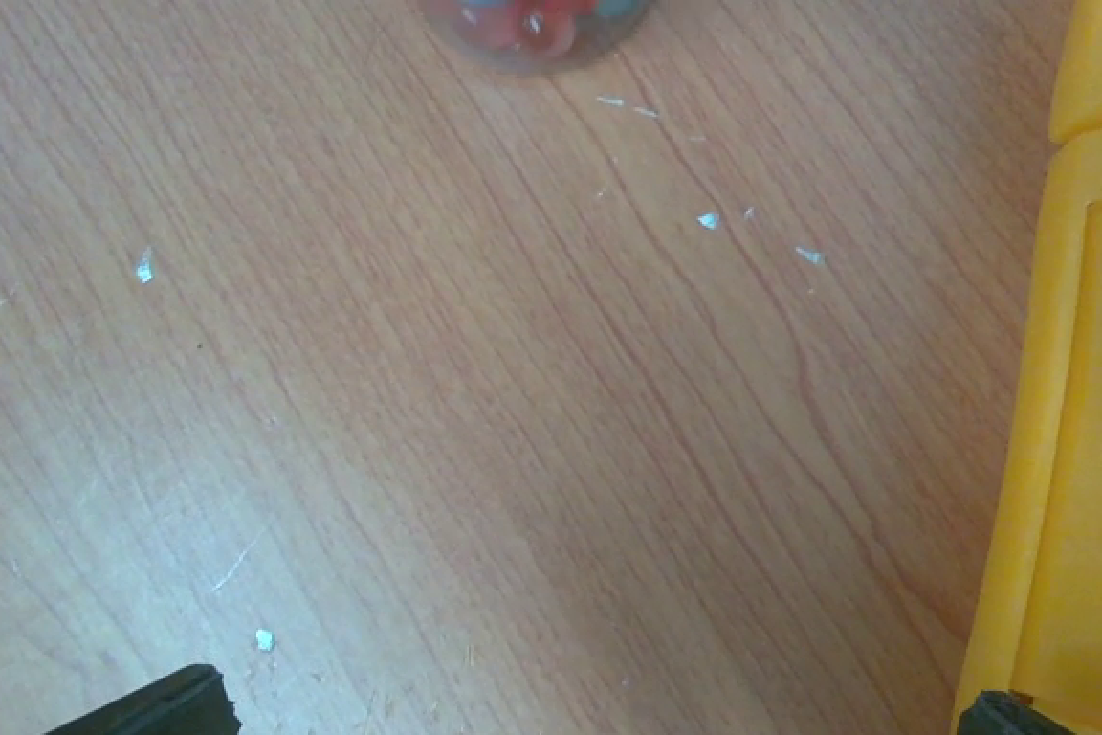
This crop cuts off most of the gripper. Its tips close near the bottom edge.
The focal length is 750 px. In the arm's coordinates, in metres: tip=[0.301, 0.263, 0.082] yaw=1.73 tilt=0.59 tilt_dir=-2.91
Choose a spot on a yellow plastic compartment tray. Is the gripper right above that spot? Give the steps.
Yellow plastic compartment tray: pixel (1085, 603)
Where the gripper would land: (618, 657)
Error right in the image ≈ 0.078 m
Error up in the image ≈ 0.014 m
Image right, in the arm's axes = (cos(yaw), sin(yaw)) = (cos(1.73), sin(1.73)) = (-0.159, 0.987)
Image up, in the arm's axes = (-sin(yaw), cos(yaw)) = (-0.987, -0.159)
Move = error right × image right + error up × image up = 0.078 × (-0.159, 0.987) + 0.014 × (-0.987, -0.159) = (-0.026, 0.075) m
New position = tip + move = (0.301, 0.263) + (-0.026, 0.075) = (0.275, 0.338) m
Length of the move = √((-0.026)² + 0.075²) = 0.079 m
Lined up (within 0.02 m)? 0.079 ≥ 0.02, so no
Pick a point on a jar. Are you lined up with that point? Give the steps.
Jar: pixel (528, 37)
Where the gripper would land: (618, 657)
Error right in the image ≈ -0.023 m
Error up in the image ≈ 0.147 m
Image right, in the arm's axes = (cos(yaw), sin(yaw)) = (cos(1.73), sin(1.73)) = (-0.159, 0.987)
Image up, in the arm's axes = (-sin(yaw), cos(yaw)) = (-0.987, -0.159)
Move = error right × image right + error up × image up = -0.023 × (-0.159, 0.987) + 0.147 × (-0.987, -0.159) = (-0.141, -0.046) m
New position = tip + move = (0.301, 0.263) + (-0.141, -0.046) = (0.160, 0.217) m
Length of the move = √((-0.141)² + (-0.046)²) = 0.148 m
Lined up (within 0.02 m)? 0.148 ≥ 0.02, so no
